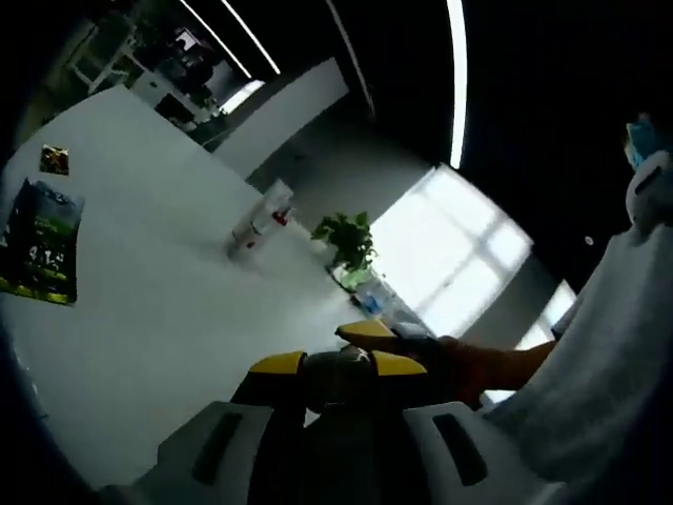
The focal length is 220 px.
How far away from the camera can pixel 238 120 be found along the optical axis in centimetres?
229.9

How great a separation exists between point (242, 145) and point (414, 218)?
243.2 cm

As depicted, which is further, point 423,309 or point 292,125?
point 292,125

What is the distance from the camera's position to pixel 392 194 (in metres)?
2.822

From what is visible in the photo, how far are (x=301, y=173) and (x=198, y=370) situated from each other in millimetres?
3421

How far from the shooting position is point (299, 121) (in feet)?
8.969

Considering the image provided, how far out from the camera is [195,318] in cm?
22.6

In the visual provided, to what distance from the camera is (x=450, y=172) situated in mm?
2686

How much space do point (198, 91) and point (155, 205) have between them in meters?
3.844

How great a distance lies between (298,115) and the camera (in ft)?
8.684

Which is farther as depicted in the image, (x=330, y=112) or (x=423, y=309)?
(x=330, y=112)

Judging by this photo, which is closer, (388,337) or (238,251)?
(388,337)

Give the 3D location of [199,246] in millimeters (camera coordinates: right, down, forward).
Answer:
(-256, -11, 347)

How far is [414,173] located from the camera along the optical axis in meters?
2.818

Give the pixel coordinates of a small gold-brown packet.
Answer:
[55, 159]

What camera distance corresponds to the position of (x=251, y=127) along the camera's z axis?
239.2 cm

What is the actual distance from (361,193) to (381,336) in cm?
292.7

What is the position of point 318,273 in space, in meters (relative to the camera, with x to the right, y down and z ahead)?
(-0.102, 0.092, 1.007)
